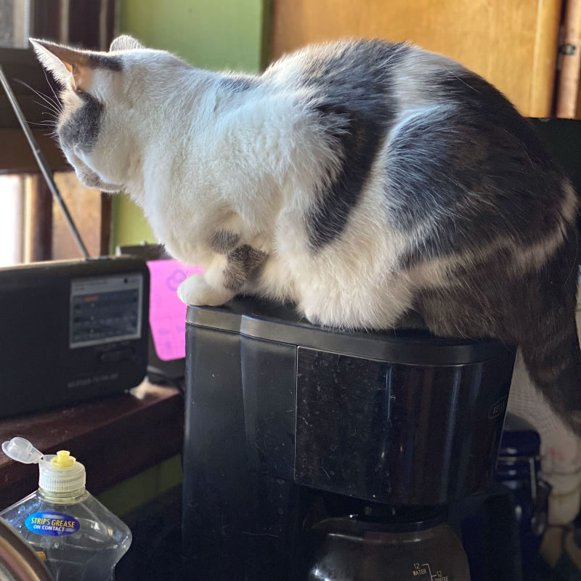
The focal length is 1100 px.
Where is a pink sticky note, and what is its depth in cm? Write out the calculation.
Position in the image: (168, 307)
Opposite edges: (168, 260), (168, 360)
Span in pixels = 360 - 260 = 100 px
Physical span ~ 8.1 cm
Distance = focal length * physical span / span in pixels = 1100 * 8.1 / 100 = 89.1 cm
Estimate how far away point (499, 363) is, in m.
0.60
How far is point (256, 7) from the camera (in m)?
0.95
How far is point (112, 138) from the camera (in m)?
0.64
